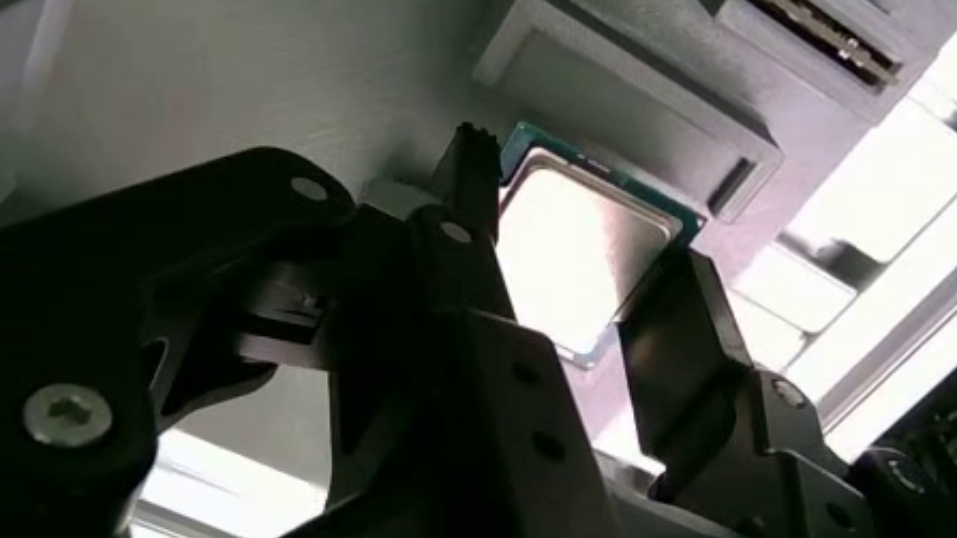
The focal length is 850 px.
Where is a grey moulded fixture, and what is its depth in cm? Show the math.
Position in the image: (596, 88)
Opposite edges: (489, 21), (757, 191)
Apparent span = √((757 - 489)² + (191 - 21)²) = 317 px
Actual span ≈ 5.9 cm
Distance = focal length × actual span / apparent span = 850 × 5.9 / 317 = 15.8 cm
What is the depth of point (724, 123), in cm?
15.6
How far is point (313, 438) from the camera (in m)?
0.211
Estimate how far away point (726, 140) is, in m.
0.158
